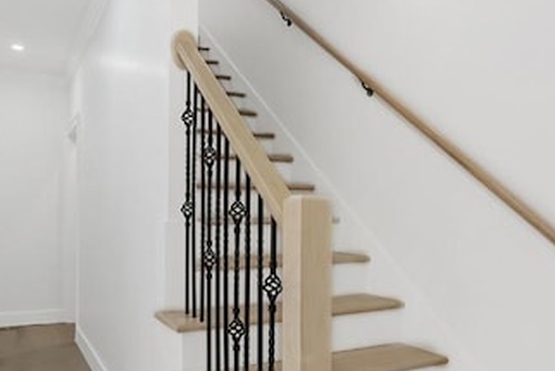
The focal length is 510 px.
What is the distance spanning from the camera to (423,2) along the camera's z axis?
2.35 metres

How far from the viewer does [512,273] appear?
193cm

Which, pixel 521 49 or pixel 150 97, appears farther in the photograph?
pixel 150 97

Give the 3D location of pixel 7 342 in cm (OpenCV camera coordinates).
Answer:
(-252, 147, 454)

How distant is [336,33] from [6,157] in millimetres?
4165

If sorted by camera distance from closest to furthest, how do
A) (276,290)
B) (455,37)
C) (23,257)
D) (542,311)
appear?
(276,290)
(542,311)
(455,37)
(23,257)

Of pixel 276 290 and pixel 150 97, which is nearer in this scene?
pixel 276 290

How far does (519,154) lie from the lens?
75.9 inches

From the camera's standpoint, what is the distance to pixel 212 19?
4.41m

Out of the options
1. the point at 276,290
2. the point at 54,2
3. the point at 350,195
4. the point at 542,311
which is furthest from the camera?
the point at 54,2

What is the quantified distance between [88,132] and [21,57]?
1.64m

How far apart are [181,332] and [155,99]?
111 centimetres

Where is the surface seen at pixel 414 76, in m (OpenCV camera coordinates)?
(0.61, -0.48, 2.39)

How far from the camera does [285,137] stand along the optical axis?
330 cm

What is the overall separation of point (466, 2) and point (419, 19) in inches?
10.0

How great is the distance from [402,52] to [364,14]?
0.37m

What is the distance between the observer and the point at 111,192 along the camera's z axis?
3.25m

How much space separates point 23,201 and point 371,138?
4.35 metres

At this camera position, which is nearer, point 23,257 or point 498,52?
point 498,52

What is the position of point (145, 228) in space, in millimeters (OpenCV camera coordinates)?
(-642, 213, 2433)

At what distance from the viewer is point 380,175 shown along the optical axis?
2557 millimetres

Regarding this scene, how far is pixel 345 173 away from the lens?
9.12ft

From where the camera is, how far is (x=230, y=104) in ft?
5.65
